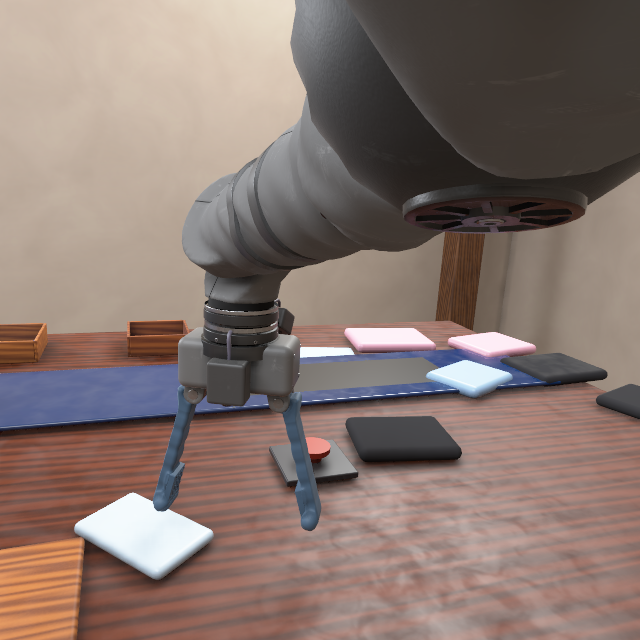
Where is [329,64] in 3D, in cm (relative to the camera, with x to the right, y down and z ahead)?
(0.2, -5.2, 11.0)

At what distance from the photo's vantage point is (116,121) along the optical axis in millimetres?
2521

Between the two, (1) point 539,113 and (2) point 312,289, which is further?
(2) point 312,289

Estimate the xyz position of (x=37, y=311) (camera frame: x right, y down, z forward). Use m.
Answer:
(-1.369, -0.041, 2.612)

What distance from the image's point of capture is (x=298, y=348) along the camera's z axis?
18.49 inches

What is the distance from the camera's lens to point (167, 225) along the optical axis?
8.886ft

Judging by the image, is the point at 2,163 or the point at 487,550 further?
the point at 2,163

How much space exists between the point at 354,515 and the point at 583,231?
2.737 metres

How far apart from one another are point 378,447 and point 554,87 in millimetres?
664

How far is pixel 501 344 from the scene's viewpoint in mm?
1196

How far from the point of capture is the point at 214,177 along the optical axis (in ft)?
8.939

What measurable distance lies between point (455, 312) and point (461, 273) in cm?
20.7

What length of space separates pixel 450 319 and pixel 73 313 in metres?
1.914

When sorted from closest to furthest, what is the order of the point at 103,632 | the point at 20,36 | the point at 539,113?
the point at 539,113, the point at 103,632, the point at 20,36

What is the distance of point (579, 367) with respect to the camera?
1.070m

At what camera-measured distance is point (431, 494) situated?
632 millimetres

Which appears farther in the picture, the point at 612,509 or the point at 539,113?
the point at 612,509

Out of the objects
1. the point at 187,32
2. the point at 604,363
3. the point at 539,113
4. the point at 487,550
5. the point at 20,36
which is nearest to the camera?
the point at 539,113

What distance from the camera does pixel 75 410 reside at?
2.529ft

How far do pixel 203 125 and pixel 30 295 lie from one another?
117.1 centimetres

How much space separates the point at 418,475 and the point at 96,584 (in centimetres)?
37.9

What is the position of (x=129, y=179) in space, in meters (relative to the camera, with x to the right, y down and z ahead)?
(-0.919, -0.678, 2.600)

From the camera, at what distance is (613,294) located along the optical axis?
2691 mm
